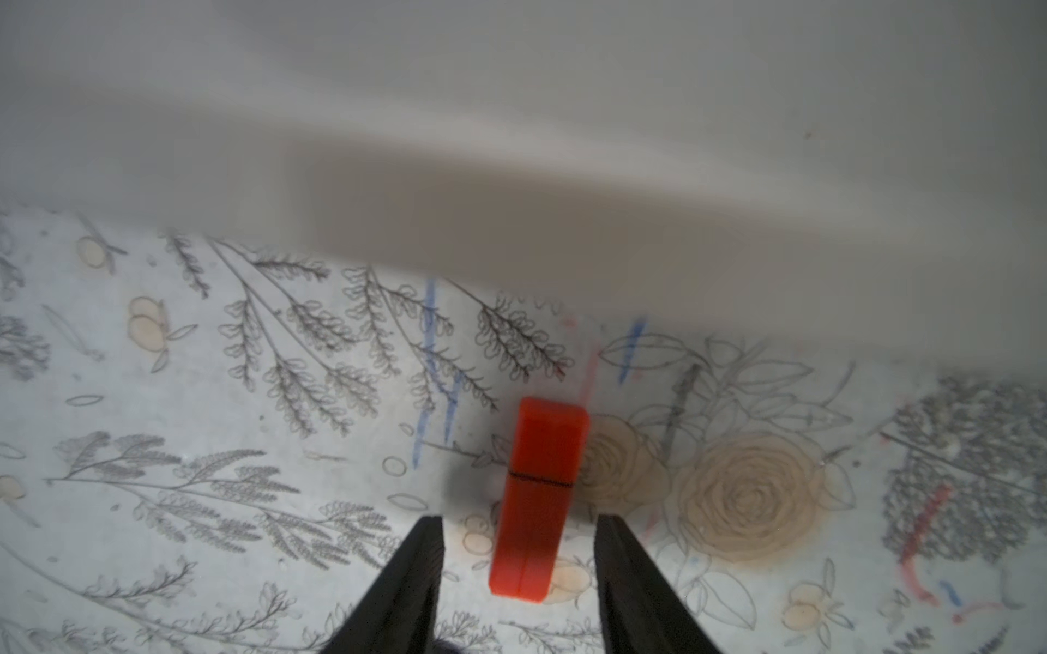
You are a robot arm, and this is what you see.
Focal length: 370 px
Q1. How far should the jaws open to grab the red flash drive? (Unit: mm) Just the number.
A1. 17

